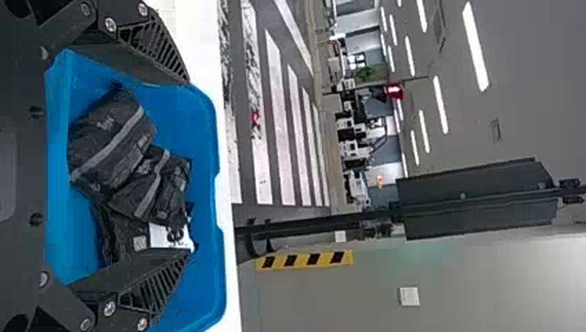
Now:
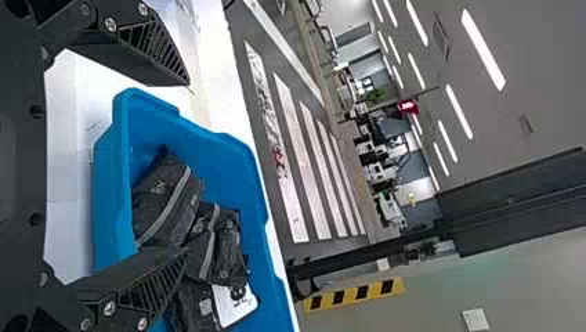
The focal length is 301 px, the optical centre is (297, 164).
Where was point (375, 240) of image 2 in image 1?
[335, 212]
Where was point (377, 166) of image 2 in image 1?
[353, 144]
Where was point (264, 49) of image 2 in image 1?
[260, 3]
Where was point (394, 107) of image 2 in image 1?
[381, 88]
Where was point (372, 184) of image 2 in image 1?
[345, 160]
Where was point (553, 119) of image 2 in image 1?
[521, 128]
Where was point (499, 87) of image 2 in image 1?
[482, 88]
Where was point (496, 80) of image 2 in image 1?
[481, 80]
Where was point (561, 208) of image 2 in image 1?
[503, 209]
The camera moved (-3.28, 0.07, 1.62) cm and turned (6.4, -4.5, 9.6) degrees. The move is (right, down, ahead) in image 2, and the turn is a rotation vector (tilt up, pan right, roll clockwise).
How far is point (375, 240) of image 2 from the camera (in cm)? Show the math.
Same point in image 1: (335, 212)
Lens distortion: small
Corrected for the turn = (335, 212) rotated by (-6.4, 4.5, -9.6) degrees = (371, 239)
Parallax in x = 371 - 375 = -4 px, too small to triangulate
Depth ~ 685.9 cm
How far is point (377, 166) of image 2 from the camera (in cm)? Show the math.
Same point in image 1: (353, 144)
Lens distortion: small
Corrected for the turn = (353, 144) rotated by (-6.4, 4.5, -9.6) degrees = (376, 166)
Parallax in x = 376 - 377 = -1 px, too small to triangulate
Depth ~ 953.2 cm
